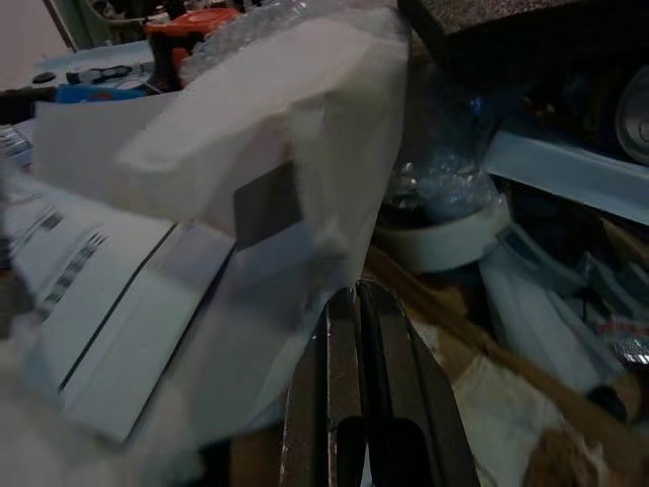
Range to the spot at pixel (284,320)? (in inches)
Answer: Approximately 5.7 inches
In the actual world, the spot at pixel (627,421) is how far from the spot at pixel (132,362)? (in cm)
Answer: Approximately 18.3 centimeters
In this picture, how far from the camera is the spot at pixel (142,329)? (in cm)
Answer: Approximately 15.2 centimeters
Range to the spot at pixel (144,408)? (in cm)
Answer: Approximately 14.5 centimeters
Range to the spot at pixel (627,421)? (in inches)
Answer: Approximately 6.1 inches
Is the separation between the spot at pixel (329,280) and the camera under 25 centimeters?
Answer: Yes
